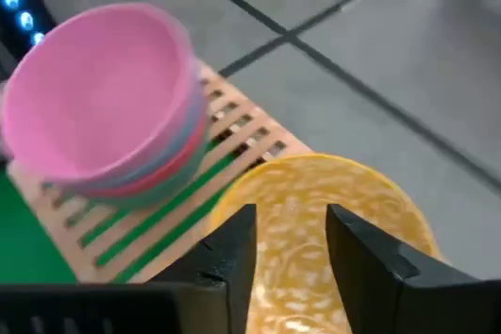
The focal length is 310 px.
To fit around the pink bowl at column 95, row 102, the fingers should spread 158 millimeters.
In camera coordinates, the pink bowl at column 95, row 102 has a depth of 290 millimeters.
